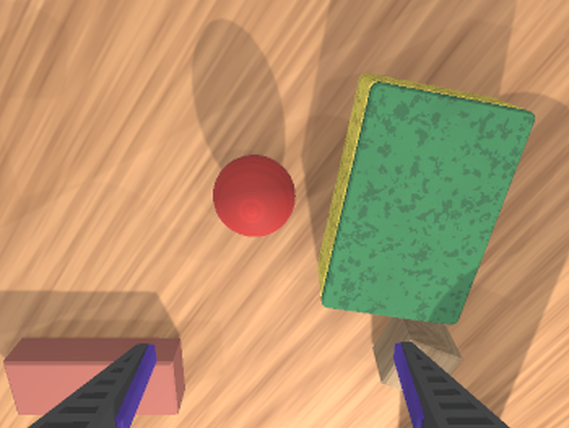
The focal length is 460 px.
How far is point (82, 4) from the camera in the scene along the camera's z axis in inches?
8.32

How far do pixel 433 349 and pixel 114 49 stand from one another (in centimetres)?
22.0

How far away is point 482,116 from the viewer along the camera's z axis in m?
0.19

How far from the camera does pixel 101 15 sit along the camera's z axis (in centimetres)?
21.3

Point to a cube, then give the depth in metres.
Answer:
[423, 337], 0.251 metres

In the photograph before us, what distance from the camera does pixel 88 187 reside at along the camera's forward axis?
0.24 meters

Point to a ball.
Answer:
[254, 196]

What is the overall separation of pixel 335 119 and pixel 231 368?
16.8 cm

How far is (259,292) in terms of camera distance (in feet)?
0.89

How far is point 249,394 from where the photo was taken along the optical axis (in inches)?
11.82

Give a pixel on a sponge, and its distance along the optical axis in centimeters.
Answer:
(416, 197), 20.4 centimeters

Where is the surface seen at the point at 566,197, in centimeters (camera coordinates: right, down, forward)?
(15.5, -0.9, 24.5)

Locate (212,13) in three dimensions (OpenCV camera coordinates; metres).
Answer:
(-0.032, -0.090, 0.212)

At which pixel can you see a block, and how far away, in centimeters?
[78,360], 26.3 centimeters

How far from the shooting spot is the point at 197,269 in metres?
0.26

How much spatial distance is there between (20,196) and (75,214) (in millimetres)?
28

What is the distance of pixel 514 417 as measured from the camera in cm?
30.8
